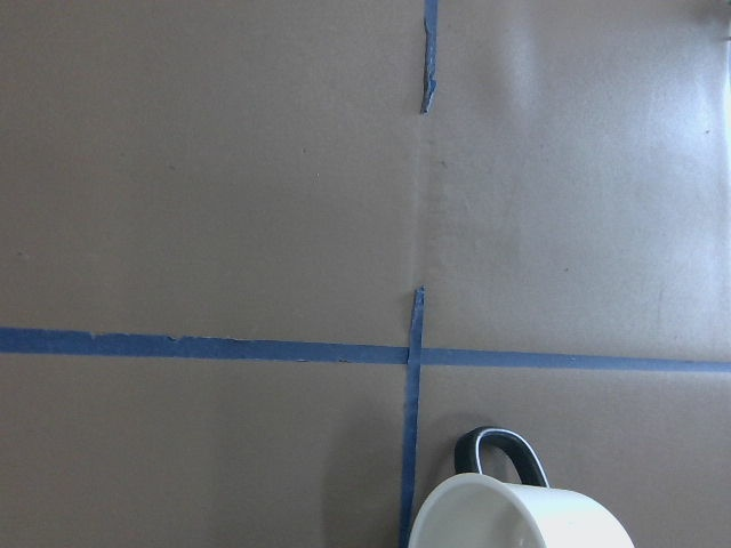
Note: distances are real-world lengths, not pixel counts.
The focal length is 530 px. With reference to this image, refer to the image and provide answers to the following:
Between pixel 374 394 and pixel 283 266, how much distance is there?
0.09 metres

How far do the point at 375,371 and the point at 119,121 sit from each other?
0.577 feet

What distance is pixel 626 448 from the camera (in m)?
0.41

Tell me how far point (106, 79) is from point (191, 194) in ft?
0.20

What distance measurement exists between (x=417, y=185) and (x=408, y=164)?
1.3 cm

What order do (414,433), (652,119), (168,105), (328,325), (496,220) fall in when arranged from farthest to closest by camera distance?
(652,119)
(496,220)
(414,433)
(328,325)
(168,105)

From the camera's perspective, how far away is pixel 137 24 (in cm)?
23.9

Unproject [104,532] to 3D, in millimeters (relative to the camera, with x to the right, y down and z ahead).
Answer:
(-107, 106, 217)

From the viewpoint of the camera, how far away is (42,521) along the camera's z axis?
20.6 cm

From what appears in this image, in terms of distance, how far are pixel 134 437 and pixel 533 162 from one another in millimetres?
303

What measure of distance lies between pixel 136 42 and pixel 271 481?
0.700ft

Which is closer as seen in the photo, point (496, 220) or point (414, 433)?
point (414, 433)

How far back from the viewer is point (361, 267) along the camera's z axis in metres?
0.29

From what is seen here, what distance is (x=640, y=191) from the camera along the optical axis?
1.452 feet

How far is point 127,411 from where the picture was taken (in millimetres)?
225

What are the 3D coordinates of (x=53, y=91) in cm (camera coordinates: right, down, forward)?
(-13.0, -7.7, 21.9)

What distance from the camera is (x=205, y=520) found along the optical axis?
239 mm

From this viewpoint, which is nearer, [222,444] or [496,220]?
[222,444]

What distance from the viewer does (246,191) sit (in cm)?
26.0

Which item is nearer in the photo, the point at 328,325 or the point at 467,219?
the point at 328,325

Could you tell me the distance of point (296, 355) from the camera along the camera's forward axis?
26.8 cm

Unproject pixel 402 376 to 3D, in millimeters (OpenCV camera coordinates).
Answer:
(21, 57, 302)

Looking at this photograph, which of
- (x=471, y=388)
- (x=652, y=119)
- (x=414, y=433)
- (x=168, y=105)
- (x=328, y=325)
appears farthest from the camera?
(x=652, y=119)
